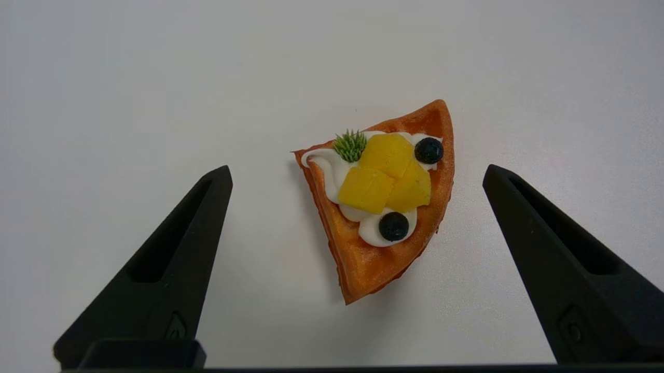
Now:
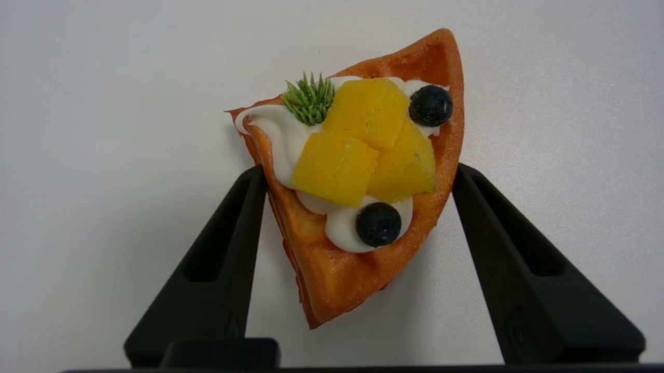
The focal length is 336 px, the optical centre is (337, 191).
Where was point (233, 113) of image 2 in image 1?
[297, 153]
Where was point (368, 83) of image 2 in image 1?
[387, 136]
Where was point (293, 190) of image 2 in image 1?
[338, 205]
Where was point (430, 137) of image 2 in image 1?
[429, 170]
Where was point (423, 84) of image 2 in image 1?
[424, 136]
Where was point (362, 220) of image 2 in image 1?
[383, 223]
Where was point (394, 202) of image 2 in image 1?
[404, 212]
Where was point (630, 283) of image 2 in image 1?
hidden
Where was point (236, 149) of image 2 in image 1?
[295, 178]
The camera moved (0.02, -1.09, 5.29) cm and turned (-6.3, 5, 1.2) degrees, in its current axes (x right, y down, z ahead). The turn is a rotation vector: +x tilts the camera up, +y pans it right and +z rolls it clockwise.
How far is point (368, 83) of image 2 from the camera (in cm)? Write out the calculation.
In image 1: (387, 136)
Lens distortion: small
Without the rotation = (387, 136) rotated by (6.3, -5, -1.2) degrees = (357, 97)
Disparity in y = 97 - 83 = 14 px
Pixels from centre = 97 - 191 = -94 px
Depth = (focal length * move down - pixels from centre * move ahead) / disparity = (336 * (-1.09) - (-94) * 5.29) / 14 = (-366.24 - (-497.26)) / 14 = 131.02 / 14 = 9.4 cm
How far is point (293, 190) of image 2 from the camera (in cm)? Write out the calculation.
In image 1: (338, 205)
Lens distortion: small
Without the rotation = (338, 205) rotated by (6.3, -5, -1.2) degrees = (308, 168)
Disparity in y = 168 - 190 = -22 px
Pixels from centre = 168 - 191 = -23 px
Depth = (focal length * move down - pixels from centre * move ahead) / disparity = (336 * (-1.09) - (-23) * 5.29) / (-22) = (-366.24 - (-121.67)) / (-22) = -244.57 / (-22) = 11.1 cm
